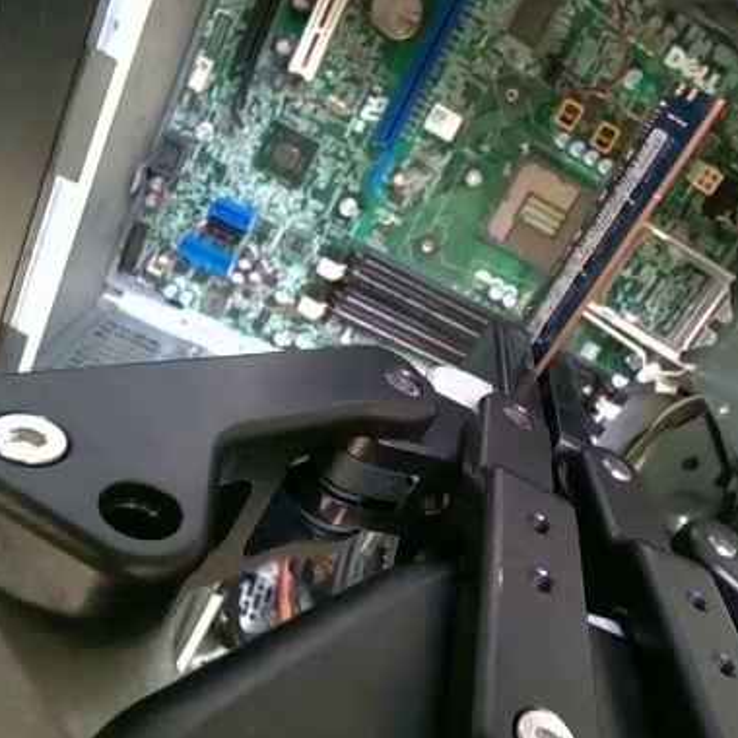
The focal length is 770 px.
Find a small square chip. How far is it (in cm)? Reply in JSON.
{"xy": [286, 156], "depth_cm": 32.8}
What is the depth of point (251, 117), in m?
0.320
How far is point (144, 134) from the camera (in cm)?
30.4
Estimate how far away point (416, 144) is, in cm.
33.0
